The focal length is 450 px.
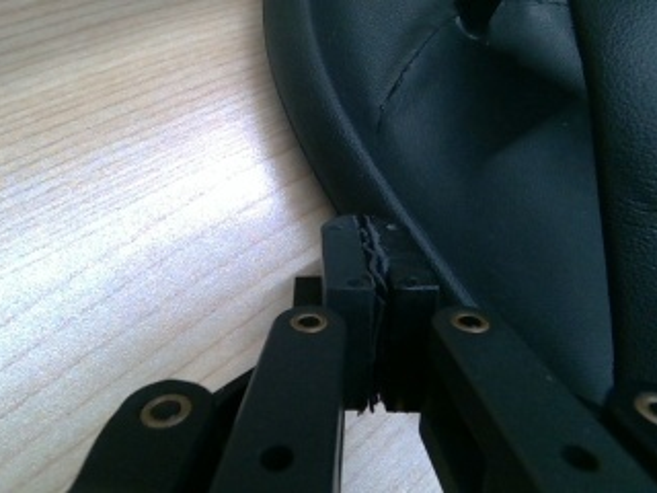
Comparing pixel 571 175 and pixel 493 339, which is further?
pixel 571 175

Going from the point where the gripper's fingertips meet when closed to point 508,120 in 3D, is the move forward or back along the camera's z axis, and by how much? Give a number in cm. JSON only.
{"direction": "forward", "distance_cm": 1.9}

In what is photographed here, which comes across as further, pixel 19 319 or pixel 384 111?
pixel 384 111

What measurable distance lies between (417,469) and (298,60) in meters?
0.107

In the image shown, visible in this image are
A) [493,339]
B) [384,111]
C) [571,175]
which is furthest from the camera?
[571,175]

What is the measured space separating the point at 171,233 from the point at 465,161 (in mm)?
80

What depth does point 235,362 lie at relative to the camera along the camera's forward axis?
10.4 cm

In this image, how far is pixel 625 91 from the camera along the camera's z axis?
89mm

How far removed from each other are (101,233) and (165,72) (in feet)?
0.150

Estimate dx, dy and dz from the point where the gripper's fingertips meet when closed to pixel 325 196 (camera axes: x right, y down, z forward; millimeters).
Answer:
(-8, -16, 10)

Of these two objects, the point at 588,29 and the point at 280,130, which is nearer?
the point at 588,29

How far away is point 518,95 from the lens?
0.134 m

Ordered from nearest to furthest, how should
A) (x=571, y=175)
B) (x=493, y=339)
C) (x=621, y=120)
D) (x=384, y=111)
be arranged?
(x=493, y=339)
(x=621, y=120)
(x=384, y=111)
(x=571, y=175)

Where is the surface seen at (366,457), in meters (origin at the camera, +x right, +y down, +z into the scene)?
(0.009, 0.052, 0.109)

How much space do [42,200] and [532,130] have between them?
0.433 ft

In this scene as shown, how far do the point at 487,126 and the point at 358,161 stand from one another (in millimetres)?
56

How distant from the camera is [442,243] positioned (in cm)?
9.7

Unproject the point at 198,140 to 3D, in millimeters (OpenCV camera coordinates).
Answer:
(-34, -27, 114)

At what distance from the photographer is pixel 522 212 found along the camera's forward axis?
0.410 feet

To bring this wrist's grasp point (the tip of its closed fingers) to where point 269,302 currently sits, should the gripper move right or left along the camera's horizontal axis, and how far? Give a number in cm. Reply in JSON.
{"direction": "left", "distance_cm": 2.1}

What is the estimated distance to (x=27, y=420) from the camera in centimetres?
8.8

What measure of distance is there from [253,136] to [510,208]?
7.3 centimetres

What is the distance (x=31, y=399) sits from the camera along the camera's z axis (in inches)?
3.52

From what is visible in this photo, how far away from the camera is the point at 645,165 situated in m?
0.088

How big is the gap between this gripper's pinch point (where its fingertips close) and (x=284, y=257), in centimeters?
1.8

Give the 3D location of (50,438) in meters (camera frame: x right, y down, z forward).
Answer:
(-0.057, 0.039, 0.089)

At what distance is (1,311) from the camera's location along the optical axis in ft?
0.299
